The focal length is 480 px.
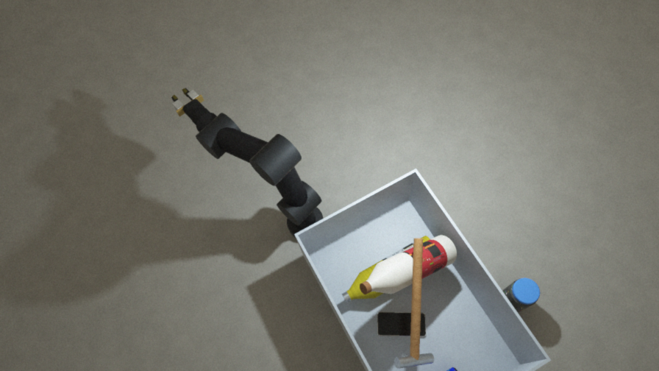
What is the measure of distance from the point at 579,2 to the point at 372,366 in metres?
1.584

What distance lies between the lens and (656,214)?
1.527 m

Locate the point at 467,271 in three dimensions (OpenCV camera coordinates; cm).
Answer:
(40.2, 25.2, 140.5)

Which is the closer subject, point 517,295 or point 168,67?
point 517,295

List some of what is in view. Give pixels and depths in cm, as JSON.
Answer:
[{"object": "jar", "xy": [522, 294], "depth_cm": 132.0}, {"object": "phone", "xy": [398, 324], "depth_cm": 143.1}, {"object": "hammer", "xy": [415, 314], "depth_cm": 124.8}, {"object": "bottle", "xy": [401, 266], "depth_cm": 125.5}]

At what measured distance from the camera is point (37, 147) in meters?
1.772

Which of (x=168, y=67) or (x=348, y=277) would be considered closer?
(x=348, y=277)

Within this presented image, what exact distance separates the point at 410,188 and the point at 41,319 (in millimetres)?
1230

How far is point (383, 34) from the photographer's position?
6.179 feet

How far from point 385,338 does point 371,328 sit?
0.048 meters

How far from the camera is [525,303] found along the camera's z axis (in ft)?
4.306

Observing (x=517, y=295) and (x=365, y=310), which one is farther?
(x=365, y=310)

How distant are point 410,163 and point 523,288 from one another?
54.8cm

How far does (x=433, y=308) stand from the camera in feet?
4.758

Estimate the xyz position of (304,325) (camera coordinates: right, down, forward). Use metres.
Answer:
(-0.075, 0.424, 1.457)

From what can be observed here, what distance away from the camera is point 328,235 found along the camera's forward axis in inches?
58.45

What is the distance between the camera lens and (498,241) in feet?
5.001

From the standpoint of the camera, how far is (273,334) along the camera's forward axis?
4.764 feet
